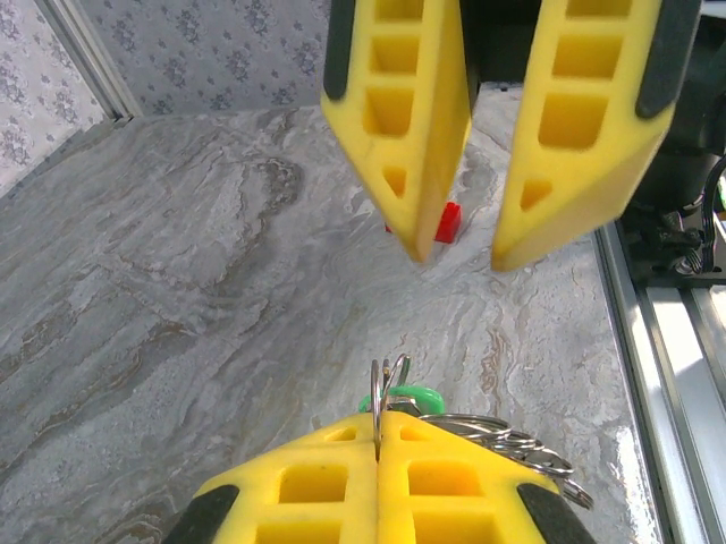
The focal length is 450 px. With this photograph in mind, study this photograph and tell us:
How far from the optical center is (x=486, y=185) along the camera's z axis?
0.445 m

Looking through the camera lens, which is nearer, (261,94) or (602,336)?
(602,336)

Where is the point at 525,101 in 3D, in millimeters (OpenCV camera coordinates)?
(30, -32, 84)

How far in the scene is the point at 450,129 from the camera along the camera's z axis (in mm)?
111

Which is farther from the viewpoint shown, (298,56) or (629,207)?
(298,56)

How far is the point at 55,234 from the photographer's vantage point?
20.24 inches

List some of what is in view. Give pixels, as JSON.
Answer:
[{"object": "keyring", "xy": [516, 444]}]

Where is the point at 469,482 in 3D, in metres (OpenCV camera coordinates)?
(0.016, 0.033, 0.069)

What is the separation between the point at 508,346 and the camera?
1.041 feet

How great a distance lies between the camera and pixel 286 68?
0.692 meters

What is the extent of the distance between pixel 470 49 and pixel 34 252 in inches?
21.75

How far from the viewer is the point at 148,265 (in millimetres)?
446

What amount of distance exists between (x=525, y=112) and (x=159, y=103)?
33.46 inches

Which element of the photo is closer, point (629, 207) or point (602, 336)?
point (602, 336)

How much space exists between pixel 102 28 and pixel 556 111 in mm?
845

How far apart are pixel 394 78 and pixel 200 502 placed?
8.3 centimetres

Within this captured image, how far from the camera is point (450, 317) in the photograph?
343 mm

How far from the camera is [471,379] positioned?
304 mm
